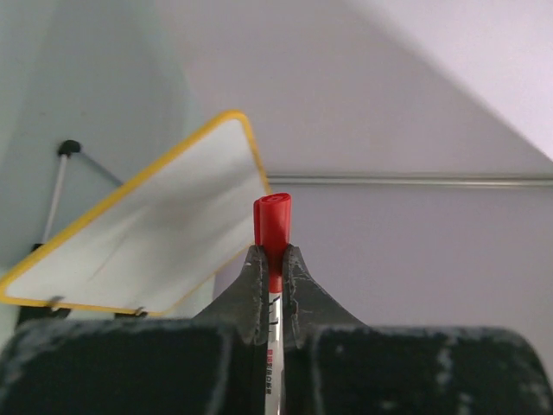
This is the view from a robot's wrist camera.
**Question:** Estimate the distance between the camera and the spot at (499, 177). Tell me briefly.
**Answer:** Maybe 965 mm.

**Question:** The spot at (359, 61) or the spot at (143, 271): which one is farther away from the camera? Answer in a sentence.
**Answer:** The spot at (359, 61) is farther.

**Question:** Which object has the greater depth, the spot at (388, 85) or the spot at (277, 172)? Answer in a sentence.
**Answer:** The spot at (277, 172), it's more distant.

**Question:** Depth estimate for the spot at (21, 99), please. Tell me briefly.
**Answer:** Maybe 290 mm.

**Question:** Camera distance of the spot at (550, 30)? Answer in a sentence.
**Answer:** That's 572 mm.

